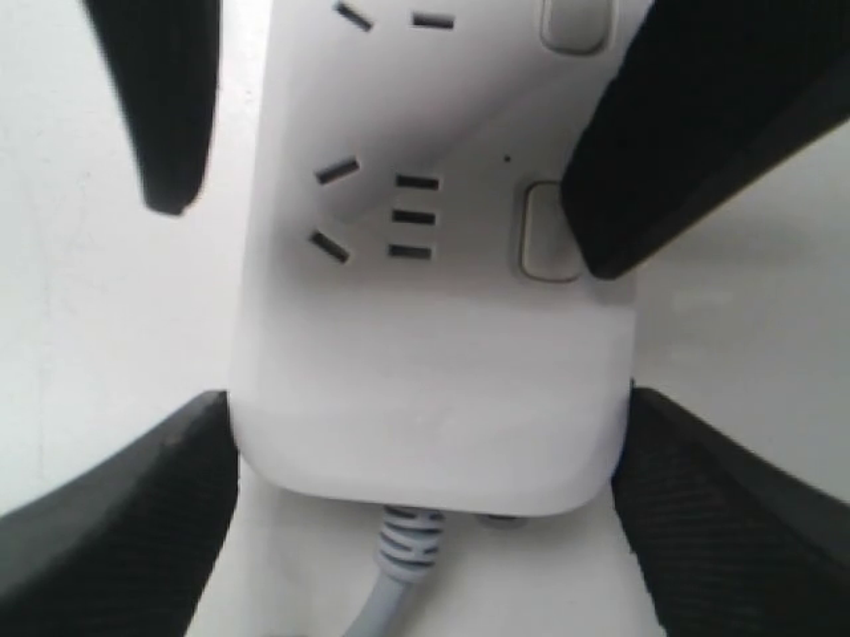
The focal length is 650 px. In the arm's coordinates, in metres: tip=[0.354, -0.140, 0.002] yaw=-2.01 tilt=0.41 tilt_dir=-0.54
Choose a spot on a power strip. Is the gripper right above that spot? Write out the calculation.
Power strip: at (432, 354)
Where the gripper would land: (431, 463)
Gap right in the image ≈ 0.000 m
Gap up in the image ≈ 0.020 m
Image right, in the arm's axes = (cos(yaw), sin(yaw)) = (cos(-2.01), sin(-2.01)) = (-0.425, -0.905)
Image up, in the arm's axes = (-sin(yaw), cos(yaw)) = (0.905, -0.425)
Move = gap right * image right + gap up * image up = 0.000 * (-0.425, -0.905) + 0.020 * (0.905, -0.425) = (0.018, -0.009) m
New position = tip + move = (0.354, -0.140) + (0.018, -0.009) = (0.372, -0.149) m
Length of the move = sqrt(0.018^2 + (-0.009)^2) = 0.02012 m
Lined up (within 0.02 m)? 0.02012 >= 0.02, so no
